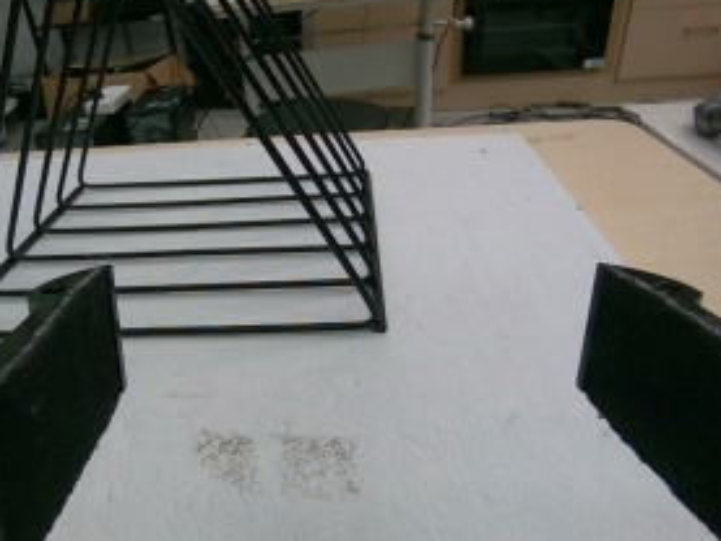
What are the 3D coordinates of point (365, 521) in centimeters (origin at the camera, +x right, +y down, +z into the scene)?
(0.1, 6.9, 15.5)

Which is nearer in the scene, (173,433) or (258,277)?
(173,433)

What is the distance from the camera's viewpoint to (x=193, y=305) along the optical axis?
9.77 inches

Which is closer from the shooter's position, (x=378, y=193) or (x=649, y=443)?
(x=649, y=443)

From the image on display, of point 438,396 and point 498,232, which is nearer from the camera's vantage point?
point 438,396

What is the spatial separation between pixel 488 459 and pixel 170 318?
14.1 cm

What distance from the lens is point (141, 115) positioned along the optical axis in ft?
5.30

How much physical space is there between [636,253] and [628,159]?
137mm

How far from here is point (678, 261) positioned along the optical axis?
0.30 m

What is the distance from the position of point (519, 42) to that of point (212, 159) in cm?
237.7

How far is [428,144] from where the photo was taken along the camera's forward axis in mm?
418

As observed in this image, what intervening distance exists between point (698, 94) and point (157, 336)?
2.92m

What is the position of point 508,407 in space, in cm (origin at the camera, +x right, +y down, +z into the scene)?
(4.8, 4.5, 19.3)

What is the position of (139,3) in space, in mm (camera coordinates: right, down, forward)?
(-1084, -1313, 2658)

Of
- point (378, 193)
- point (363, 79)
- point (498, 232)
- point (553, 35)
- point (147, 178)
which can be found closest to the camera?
point (498, 232)

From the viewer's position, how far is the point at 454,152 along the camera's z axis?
40.3 cm

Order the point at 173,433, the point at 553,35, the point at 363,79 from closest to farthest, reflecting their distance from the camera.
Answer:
the point at 173,433 → the point at 363,79 → the point at 553,35

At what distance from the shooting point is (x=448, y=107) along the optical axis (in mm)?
2569

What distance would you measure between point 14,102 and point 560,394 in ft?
10.65

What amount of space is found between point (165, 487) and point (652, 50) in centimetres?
283.5

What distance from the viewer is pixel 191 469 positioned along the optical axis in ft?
0.56

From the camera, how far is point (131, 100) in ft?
5.66

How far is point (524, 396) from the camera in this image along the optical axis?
0.647ft
